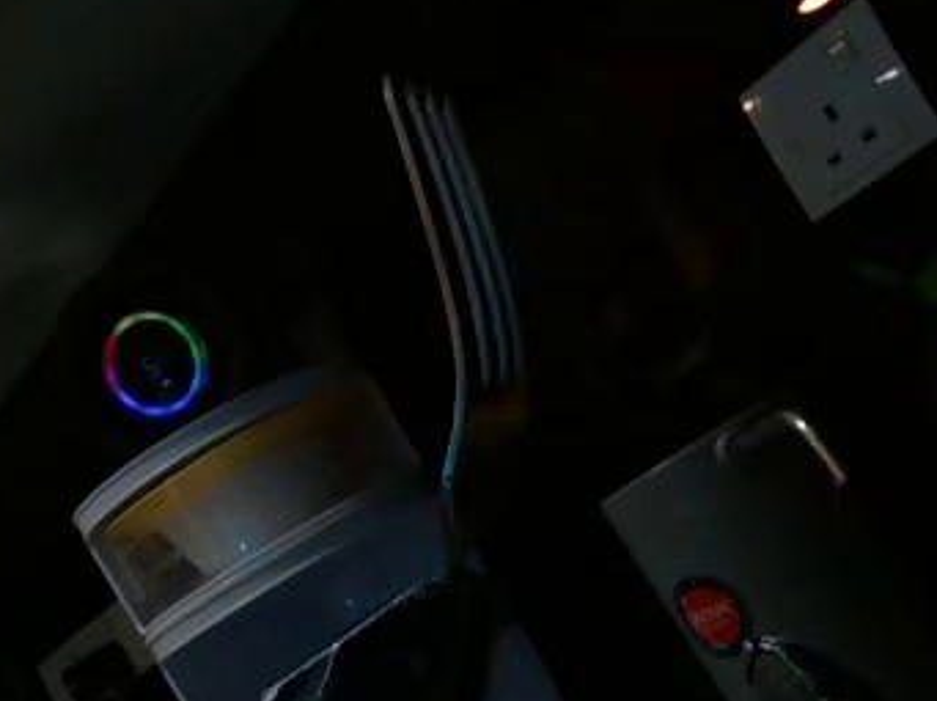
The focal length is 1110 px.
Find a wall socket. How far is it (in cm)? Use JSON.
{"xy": [844, 105], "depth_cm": 57.4}
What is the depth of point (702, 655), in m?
0.598
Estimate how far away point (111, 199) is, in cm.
83.0
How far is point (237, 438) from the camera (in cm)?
69.7
